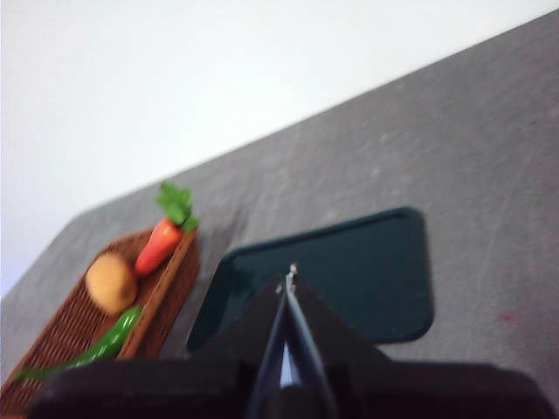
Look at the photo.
[request] alignment move for the pepper at <100, 348>?
[A] left 22 cm and down 25 cm
[B] left 22 cm and up 25 cm
[C] right 22 cm and up 25 cm
[D] right 22 cm and down 25 cm
[reply] [A] left 22 cm and down 25 cm
[request] Side offset from my fingertips to the dark tray at <367, 279>?
[A] right 8 cm
[B] left 8 cm
[reply] [A] right 8 cm
[request] how far do the fingers have to go forward to get to the pepper at <100, 348>
[A] 27 cm
[B] 15 cm
[C] 8 cm
[D] 5 cm
[reply] [A] 27 cm
